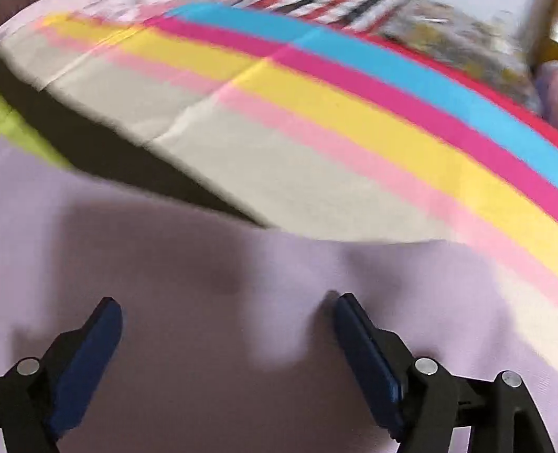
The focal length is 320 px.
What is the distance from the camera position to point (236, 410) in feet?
0.326

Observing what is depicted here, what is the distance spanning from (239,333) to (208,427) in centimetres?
3.7

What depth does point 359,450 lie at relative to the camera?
0.091m

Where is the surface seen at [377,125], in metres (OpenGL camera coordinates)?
(0.067, 0.065, -0.201)

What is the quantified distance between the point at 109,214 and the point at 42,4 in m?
1.178

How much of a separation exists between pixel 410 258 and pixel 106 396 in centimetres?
12.7

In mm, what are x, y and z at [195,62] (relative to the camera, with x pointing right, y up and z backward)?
(-67, 139, -243)

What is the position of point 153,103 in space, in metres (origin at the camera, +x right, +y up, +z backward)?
(-0.089, 0.089, -0.210)

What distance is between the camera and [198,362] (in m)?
0.108

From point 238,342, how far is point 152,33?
32.2cm

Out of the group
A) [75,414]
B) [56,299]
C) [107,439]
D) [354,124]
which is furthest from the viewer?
[354,124]

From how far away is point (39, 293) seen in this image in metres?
0.120

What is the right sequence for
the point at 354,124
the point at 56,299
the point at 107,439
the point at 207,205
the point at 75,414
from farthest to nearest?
the point at 354,124, the point at 207,205, the point at 56,299, the point at 107,439, the point at 75,414

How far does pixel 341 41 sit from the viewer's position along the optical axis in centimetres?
27.0

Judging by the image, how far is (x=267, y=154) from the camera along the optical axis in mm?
183

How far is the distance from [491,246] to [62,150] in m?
0.280

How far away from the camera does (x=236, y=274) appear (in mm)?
122

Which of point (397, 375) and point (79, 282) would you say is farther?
point (79, 282)

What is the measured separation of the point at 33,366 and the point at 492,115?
324 millimetres

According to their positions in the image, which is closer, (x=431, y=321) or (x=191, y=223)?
(x=431, y=321)

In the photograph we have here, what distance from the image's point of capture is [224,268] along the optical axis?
123 mm

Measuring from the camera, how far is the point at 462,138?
202mm

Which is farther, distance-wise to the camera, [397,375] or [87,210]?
[87,210]
